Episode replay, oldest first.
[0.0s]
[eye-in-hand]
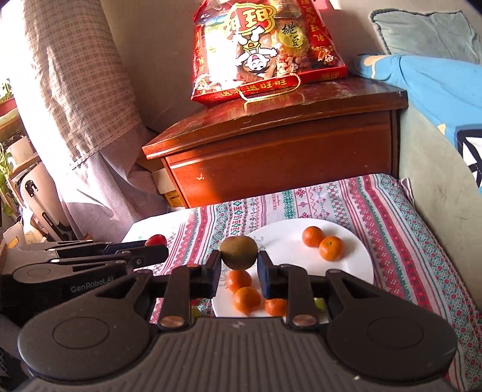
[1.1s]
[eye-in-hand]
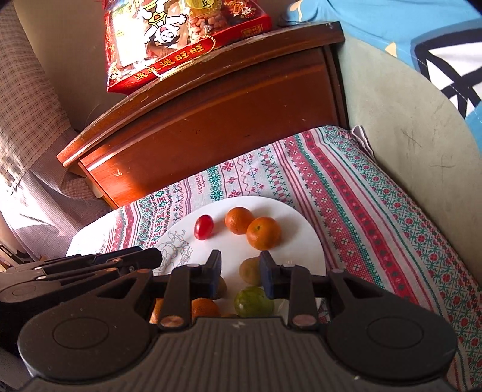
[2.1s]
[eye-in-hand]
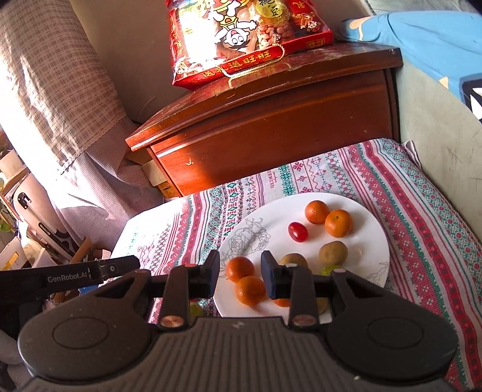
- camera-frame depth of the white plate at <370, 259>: 19.5 cm.
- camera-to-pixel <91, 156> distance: 49.2 cm.
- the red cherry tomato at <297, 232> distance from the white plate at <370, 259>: 9.1 cm.
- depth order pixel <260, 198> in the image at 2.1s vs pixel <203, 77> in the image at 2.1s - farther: Pixel <203, 77> in the image at 2.1s.
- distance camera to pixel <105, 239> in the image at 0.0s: 62.8 cm.
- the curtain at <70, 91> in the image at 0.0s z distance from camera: 41.7 cm.
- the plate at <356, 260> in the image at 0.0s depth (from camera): 24.4 cm.
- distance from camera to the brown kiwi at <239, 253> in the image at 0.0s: 13.9 cm.
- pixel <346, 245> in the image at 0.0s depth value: 26.7 cm.
